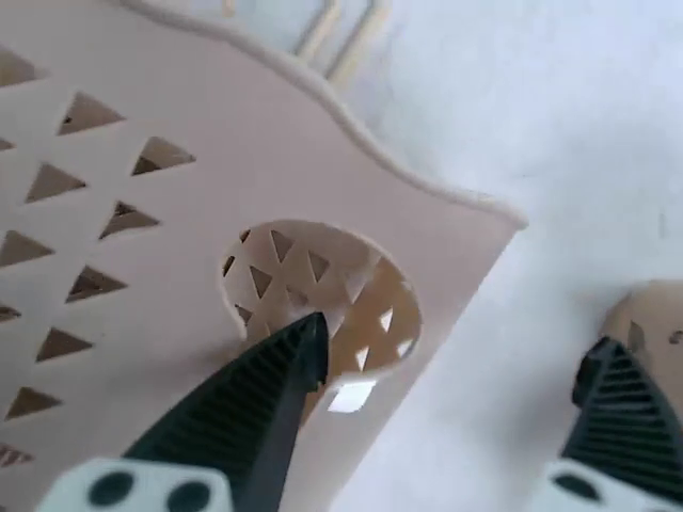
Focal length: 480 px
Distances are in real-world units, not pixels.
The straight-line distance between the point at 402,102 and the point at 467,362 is 103 millimeters.
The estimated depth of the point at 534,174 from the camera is 179 millimeters.
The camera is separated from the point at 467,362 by 193 millimeters.
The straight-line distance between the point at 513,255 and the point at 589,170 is 42 millimeters.
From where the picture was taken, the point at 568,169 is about 180 millimeters away.
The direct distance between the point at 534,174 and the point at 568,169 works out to 13 millimeters.
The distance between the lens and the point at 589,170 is 180 millimeters.
